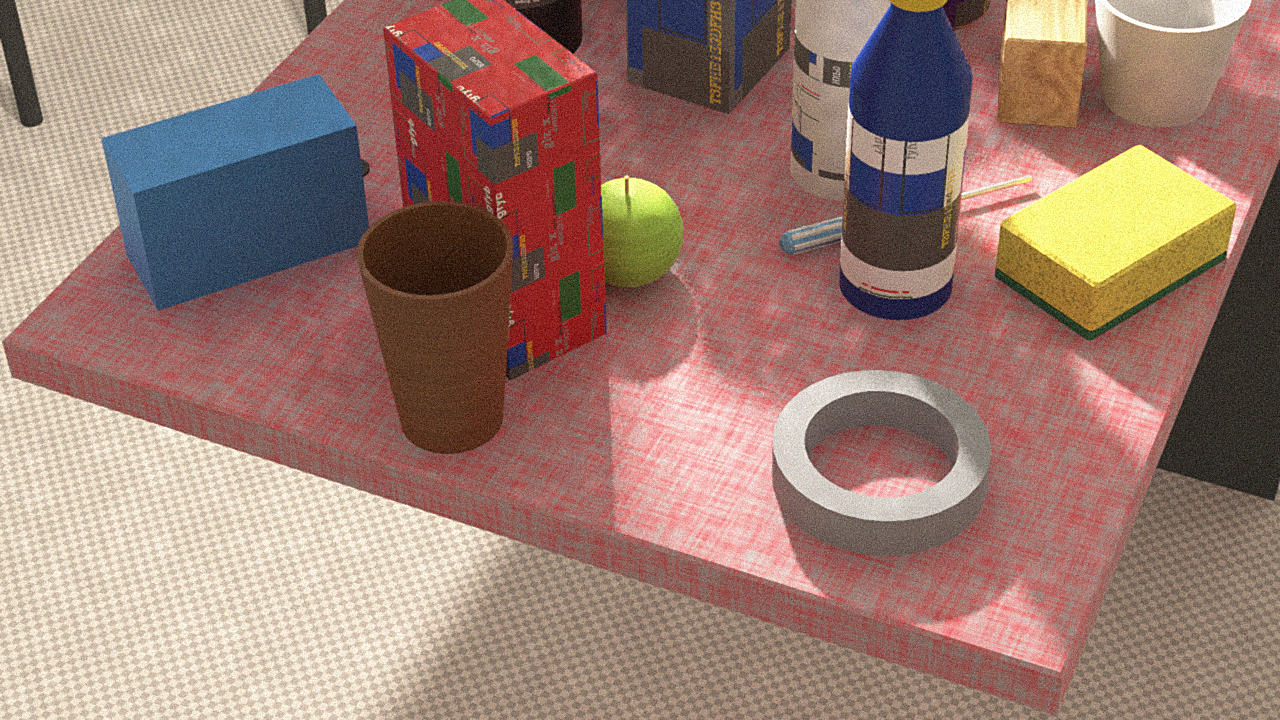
(1) distance camera the cup @ (444, 332)
Answer in centimetres.
Solution: I'd estimate 107.1 cm.
(2) How much further away from here is the block @ (1042, 62) than the box @ (508, 158), in centimetres?
Solution: Looks like 22.2 cm.
(3) How far does the camera sit from the spot at pixel (527, 467), in centimetres?
Solution: Depth: 112.8 cm.
(4) Judging by depth only, is the spot at pixel (361, 698) nearer to the viewer than the sponge @ (1114, 241)?
Solution: no
